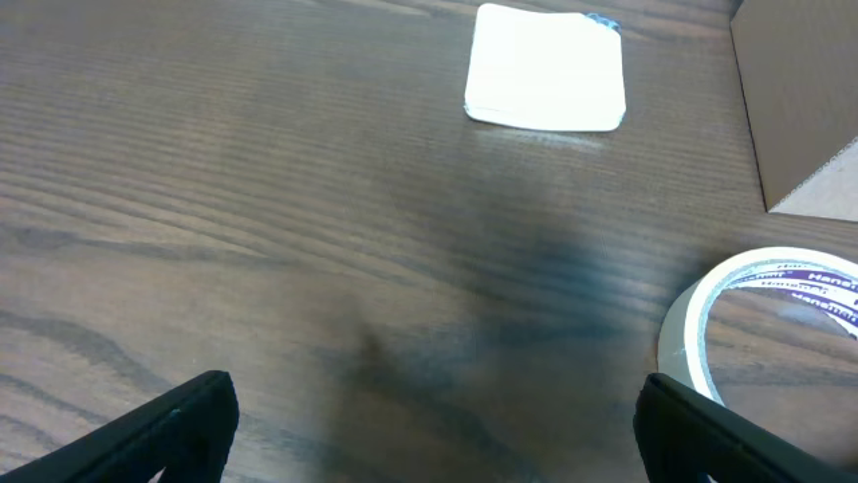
**If the end effector should aim straight at the box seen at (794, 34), what in-plane move is needed?**
0.162 m to the right, 0.071 m up

**Is the white tape roll leftward or rightward of the gripper?**
Right

